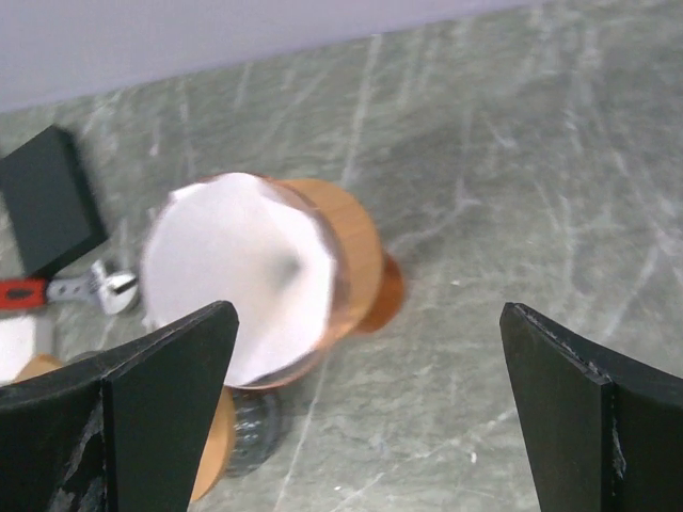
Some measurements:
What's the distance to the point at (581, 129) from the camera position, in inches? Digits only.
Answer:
15.9
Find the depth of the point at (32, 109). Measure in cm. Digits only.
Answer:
63.7
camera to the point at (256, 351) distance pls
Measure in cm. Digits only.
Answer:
24.6
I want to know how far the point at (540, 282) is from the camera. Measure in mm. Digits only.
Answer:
397
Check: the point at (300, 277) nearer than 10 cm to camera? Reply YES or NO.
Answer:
NO.
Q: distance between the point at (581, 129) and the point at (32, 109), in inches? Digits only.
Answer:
26.2
